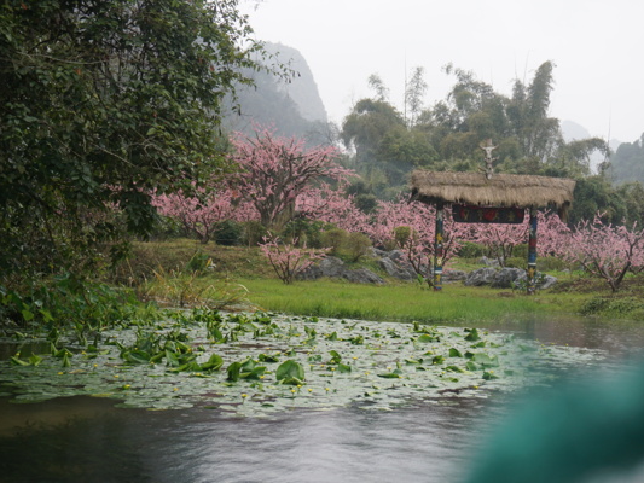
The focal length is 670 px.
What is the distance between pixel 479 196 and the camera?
19.4 meters

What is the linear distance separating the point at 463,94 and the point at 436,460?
61051mm

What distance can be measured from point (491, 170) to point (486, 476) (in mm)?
17070

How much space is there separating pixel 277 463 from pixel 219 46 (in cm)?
645

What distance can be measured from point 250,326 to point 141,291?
4.15 metres

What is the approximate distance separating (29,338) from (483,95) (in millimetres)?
61159

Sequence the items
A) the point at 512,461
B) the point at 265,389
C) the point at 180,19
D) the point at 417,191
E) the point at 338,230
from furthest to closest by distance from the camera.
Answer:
the point at 338,230 > the point at 417,191 > the point at 180,19 > the point at 265,389 > the point at 512,461

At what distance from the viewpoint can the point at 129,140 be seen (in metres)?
6.26

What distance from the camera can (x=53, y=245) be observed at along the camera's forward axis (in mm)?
6894

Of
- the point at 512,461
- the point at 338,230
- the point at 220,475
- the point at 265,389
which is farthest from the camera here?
the point at 338,230

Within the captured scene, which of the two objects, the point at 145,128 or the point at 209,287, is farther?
the point at 209,287

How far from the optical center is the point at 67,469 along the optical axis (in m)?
3.49

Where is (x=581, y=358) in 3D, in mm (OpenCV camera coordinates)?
(3131, 1405, 8054)

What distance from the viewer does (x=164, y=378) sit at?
5755 millimetres

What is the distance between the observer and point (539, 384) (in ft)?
20.6

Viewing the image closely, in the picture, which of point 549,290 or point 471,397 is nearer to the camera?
point 471,397

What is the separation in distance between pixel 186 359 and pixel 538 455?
331 cm

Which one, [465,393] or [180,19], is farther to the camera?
[180,19]

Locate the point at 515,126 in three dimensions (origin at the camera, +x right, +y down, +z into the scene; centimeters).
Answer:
(1687, -1007, 5841)

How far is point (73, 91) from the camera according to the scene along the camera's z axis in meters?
5.88

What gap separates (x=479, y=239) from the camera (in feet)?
90.8

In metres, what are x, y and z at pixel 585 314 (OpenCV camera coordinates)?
(5.84, 1.62, 14.81)

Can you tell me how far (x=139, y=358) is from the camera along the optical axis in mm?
6432
